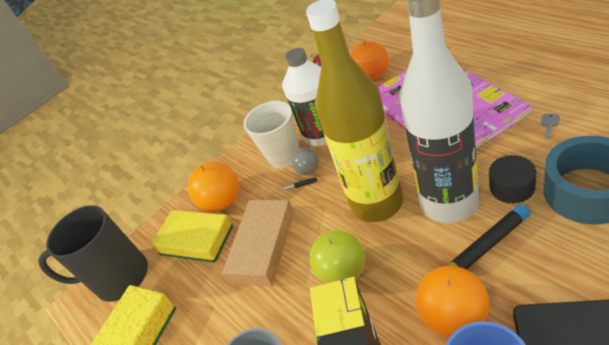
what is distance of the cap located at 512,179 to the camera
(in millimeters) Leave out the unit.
620

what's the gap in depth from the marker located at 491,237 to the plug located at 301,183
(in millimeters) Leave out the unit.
166

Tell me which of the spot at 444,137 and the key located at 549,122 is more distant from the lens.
key located at 549,122

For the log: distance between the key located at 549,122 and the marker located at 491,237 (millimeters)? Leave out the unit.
225

